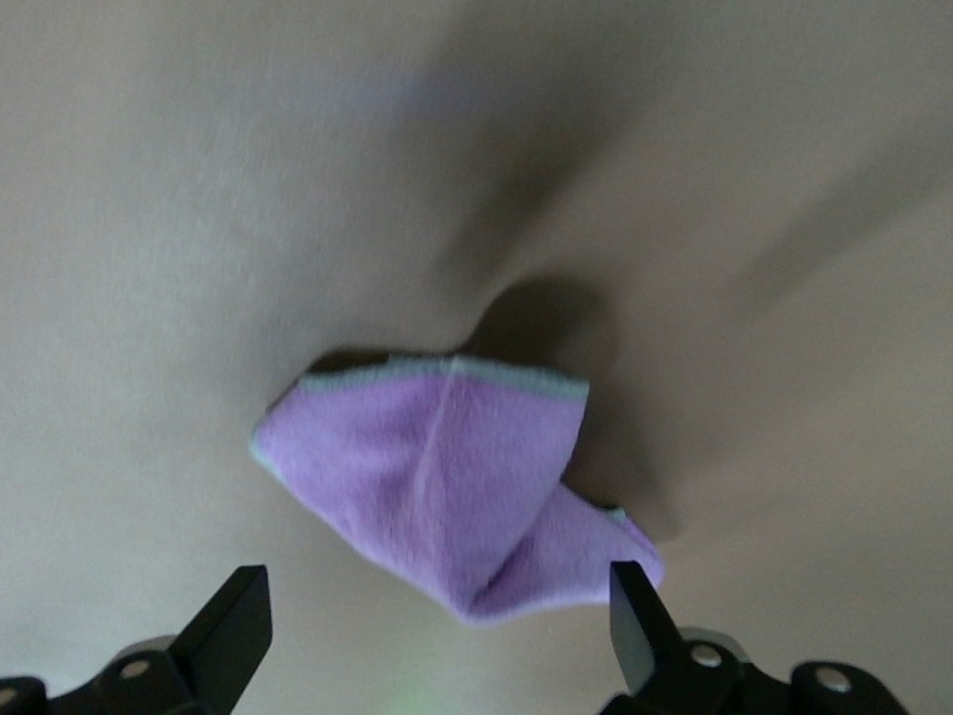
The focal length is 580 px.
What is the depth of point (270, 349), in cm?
21.2
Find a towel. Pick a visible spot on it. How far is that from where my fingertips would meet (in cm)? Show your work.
Where the fingertips would meet: pixel (442, 569), depth ~ 16.4 cm
Towel: pixel (432, 461), depth ~ 19.7 cm
Ahead = object depth - fingertip depth = 19.7 - 16.4 = 3.3 cm
Right of the fingertips ~ -0.5 cm
Down from the fingertips ~ -2.5 cm
Distance = sqrt(ahead**2 + right**2 + down**2) = sqrt(3.3**2 + (-0.5)**2 + (-2.5)**2) = 4.2 cm
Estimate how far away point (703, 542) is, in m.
0.281
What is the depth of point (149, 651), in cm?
10.9
